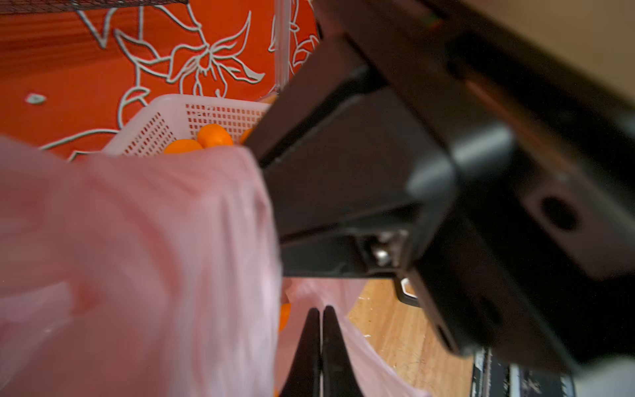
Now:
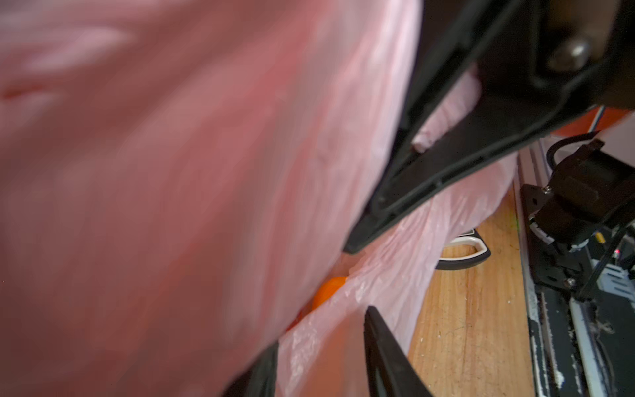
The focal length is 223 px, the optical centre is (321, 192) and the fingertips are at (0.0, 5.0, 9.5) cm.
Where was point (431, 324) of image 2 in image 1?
[390, 354]
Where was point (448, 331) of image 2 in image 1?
[403, 363]
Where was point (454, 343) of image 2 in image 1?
[406, 376]
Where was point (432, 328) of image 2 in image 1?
[389, 358]
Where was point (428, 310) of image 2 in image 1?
[390, 340]
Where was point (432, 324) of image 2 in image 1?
[390, 354]
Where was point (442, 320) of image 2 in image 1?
[399, 352]
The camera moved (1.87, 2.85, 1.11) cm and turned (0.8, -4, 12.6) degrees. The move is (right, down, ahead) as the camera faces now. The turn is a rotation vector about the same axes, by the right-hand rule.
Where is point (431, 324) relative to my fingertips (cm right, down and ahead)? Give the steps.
Same point in image 1: (390, 354)
Lens distortion: small, but non-square pixels can throw off triangulation
Estimated depth: about 28.6 cm
Right of the camera: about 14.2 cm
Down from the camera: about 15.9 cm
From the fingertips = (right, down, depth) - fingertips = (14.2, 15.9, 28.6) - (0.0, 5.0, 9.5) = (14.2, 10.9, 19.1) cm
Would closing now pinch that exact spot? no
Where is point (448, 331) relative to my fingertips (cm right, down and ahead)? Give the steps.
Same point in image 1: (403, 363)
Lens distortion: small, but non-square pixels can throw off triangulation
Estimated depth: about 28.0 cm
Right of the camera: about 16.0 cm
Down from the camera: about 16.4 cm
From the fingertips = (right, down, depth) - fingertips = (16.0, 16.4, 28.0) - (0.0, 5.0, 9.5) = (16.0, 11.4, 18.5) cm
Would closing now pinch that exact spot? no
